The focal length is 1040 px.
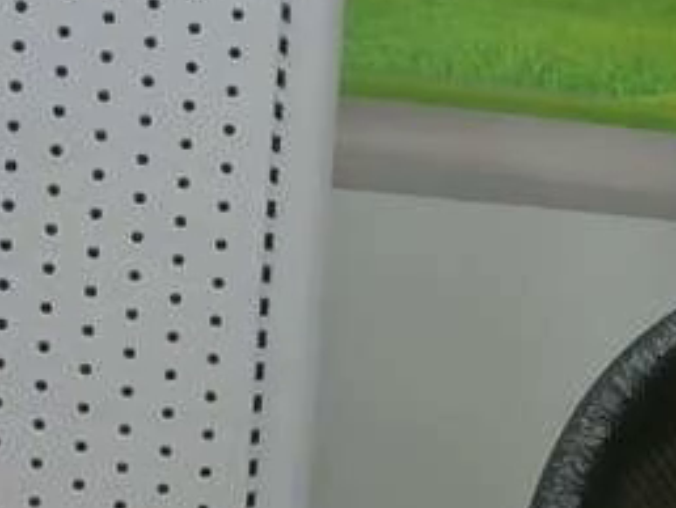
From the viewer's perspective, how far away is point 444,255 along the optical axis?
3.207ft

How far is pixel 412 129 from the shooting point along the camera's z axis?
0.984 meters

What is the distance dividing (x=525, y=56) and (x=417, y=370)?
1.032 feet

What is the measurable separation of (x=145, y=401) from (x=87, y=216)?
0.079 m

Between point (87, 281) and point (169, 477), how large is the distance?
0.087m

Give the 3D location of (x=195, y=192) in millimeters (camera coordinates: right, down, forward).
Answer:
(-58, -24, 444)

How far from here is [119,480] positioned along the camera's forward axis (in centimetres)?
43.1

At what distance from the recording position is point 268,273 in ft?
1.466

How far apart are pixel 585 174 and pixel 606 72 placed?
100mm

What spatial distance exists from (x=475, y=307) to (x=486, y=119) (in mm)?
178

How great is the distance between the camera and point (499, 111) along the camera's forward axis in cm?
99.1

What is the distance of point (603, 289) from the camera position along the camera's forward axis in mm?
984

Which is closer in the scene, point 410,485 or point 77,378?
point 77,378

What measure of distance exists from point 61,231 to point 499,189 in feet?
1.999

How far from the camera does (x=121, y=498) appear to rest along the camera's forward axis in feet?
1.413

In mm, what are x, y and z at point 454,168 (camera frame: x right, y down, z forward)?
(111, -79, 984)

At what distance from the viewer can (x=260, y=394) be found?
44.1 cm

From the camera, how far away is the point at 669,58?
1.005m

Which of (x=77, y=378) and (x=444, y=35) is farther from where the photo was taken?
(x=444, y=35)

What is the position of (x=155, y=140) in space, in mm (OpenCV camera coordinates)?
(-73, -45, 444)

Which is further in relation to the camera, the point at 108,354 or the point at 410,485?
the point at 410,485
